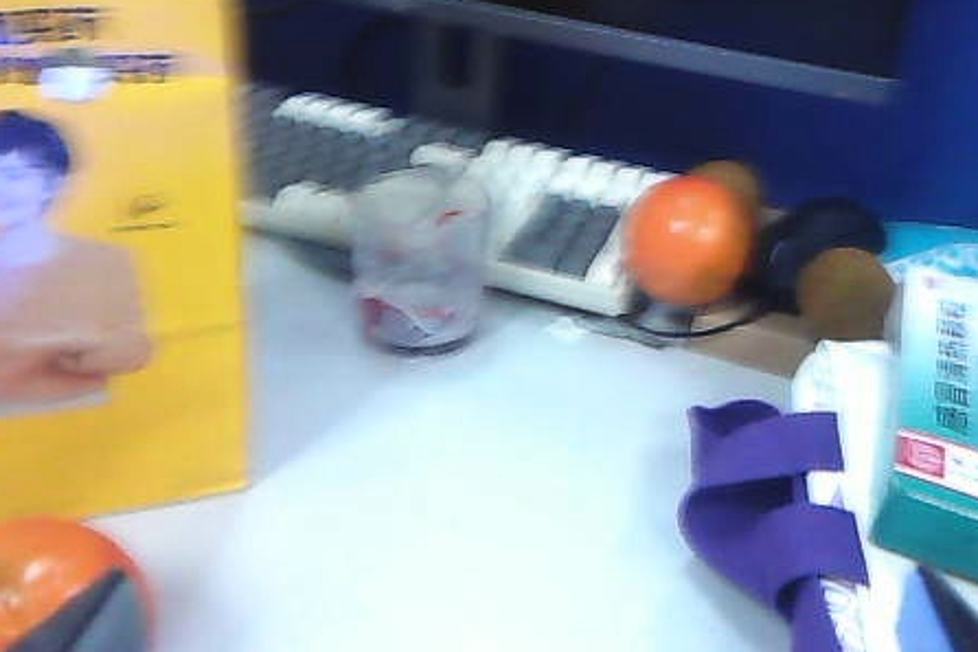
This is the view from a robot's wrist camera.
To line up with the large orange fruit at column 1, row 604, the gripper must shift left.
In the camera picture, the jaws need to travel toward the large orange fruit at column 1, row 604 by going down.
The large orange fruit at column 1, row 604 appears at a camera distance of 32 centimeters.
